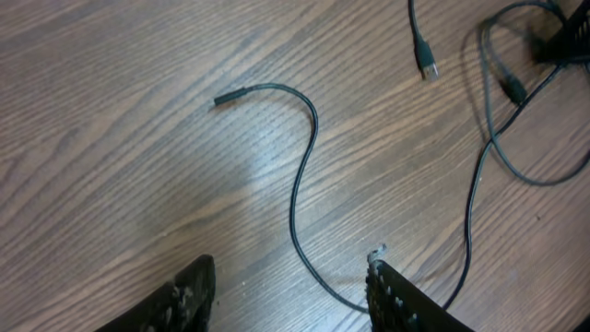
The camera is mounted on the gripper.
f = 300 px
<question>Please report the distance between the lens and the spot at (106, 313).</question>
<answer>The spot at (106, 313) sits about 10 in away.</answer>
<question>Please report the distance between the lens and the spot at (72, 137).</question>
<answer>The spot at (72, 137) sits about 10 in away.</answer>
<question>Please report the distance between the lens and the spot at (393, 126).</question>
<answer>The spot at (393, 126) sits about 13 in away.</answer>
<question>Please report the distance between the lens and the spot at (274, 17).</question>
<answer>The spot at (274, 17) sits about 12 in away.</answer>
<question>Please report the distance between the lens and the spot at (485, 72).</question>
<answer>The spot at (485, 72) sits about 14 in away.</answer>
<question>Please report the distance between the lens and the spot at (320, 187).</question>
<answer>The spot at (320, 187) sits about 12 in away.</answer>
